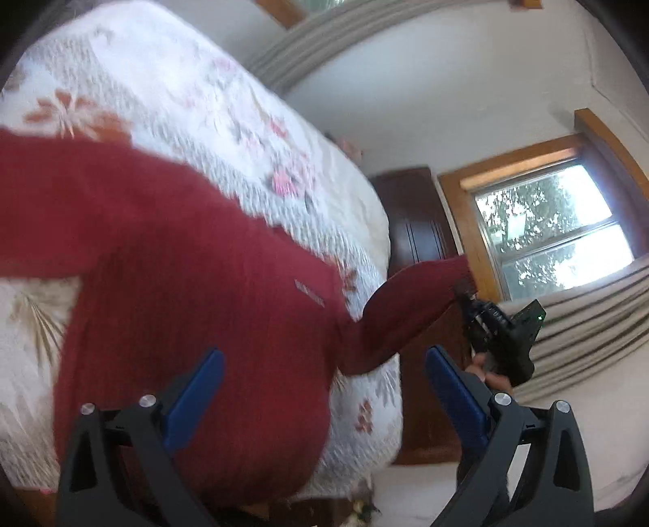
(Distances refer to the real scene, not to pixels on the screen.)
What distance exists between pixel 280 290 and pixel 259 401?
0.542 ft

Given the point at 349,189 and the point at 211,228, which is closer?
the point at 211,228

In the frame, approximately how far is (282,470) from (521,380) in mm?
383

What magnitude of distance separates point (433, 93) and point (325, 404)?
78.42 inches

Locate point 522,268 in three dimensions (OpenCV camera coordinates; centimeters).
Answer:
(113.1, -3.9, 109.5)

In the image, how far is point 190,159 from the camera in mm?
356

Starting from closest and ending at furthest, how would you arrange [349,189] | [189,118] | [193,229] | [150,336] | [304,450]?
[150,336], [193,229], [304,450], [189,118], [349,189]

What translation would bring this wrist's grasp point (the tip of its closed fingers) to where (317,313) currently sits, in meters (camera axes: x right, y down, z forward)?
(-0.013, 0.034, 0.316)

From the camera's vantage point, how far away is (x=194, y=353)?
233 mm

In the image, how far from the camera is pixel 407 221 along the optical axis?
1.430 meters

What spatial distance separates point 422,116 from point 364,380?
75.01 inches

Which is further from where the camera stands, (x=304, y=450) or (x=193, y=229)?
(x=304, y=450)

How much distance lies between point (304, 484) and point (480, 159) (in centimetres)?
193.2

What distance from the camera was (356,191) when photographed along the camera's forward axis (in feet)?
3.935

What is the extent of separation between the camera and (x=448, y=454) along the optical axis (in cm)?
81.5

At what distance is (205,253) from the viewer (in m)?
0.279

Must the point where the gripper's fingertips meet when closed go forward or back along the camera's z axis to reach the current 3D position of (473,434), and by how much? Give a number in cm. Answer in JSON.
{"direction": "back", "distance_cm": 6.6}

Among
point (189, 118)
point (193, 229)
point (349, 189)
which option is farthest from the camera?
point (349, 189)

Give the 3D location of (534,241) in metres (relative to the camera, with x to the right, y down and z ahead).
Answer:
(1.263, -0.208, 1.097)

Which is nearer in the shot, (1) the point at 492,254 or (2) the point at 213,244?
(2) the point at 213,244

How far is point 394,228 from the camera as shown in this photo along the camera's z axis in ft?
4.724

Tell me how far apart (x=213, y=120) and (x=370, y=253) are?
87.0 centimetres

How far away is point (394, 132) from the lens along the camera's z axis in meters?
1.742

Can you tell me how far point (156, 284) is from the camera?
221 millimetres

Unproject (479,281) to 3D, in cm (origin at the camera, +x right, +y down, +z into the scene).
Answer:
(83.0, 2.9, 115.8)

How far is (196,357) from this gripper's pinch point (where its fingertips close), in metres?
0.181

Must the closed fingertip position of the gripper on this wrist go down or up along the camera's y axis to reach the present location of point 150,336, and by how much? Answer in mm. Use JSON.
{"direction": "down", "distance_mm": 26}
